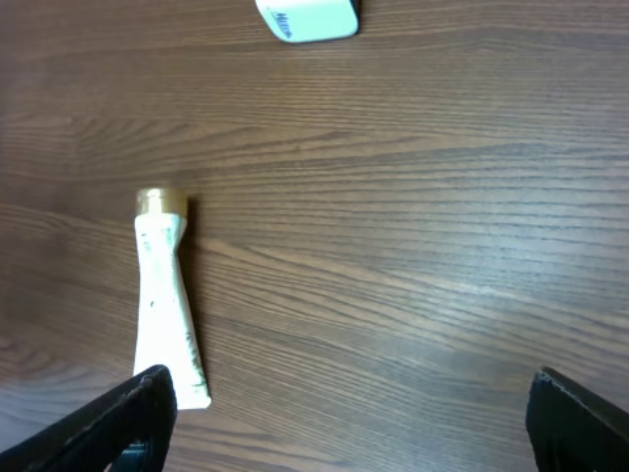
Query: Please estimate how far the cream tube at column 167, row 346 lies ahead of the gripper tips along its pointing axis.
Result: around 241mm
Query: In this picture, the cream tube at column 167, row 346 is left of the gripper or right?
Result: left
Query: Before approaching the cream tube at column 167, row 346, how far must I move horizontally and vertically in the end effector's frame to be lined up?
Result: left: 171mm, then down: 188mm
